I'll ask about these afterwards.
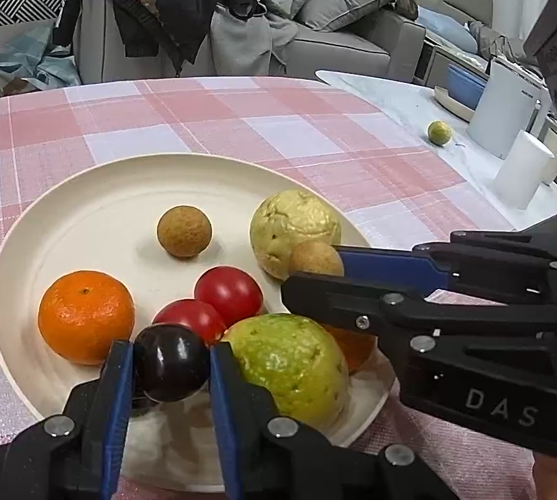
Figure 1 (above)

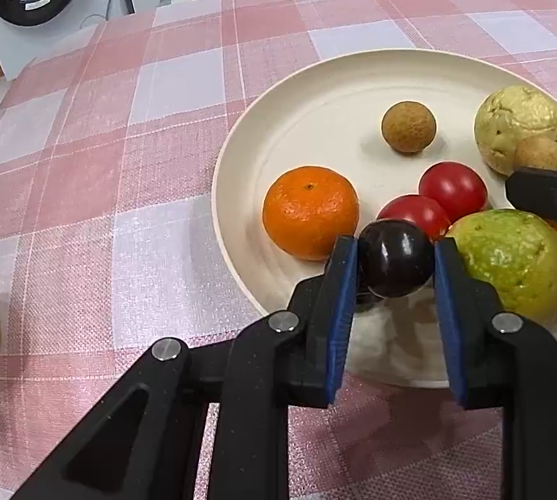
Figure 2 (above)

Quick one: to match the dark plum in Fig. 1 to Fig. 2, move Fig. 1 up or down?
up
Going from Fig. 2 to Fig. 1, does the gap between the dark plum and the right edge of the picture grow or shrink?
grow
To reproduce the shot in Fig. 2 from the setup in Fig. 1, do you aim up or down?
down
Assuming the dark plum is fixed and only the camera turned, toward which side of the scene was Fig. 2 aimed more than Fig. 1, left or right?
left
